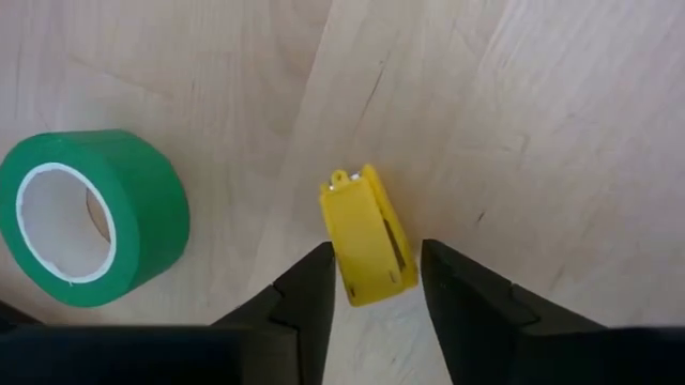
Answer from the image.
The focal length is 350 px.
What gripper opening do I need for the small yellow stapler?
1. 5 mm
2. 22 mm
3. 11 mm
2.
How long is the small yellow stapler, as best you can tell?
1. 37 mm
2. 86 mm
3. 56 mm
1.
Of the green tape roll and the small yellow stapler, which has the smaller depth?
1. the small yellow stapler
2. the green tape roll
1.
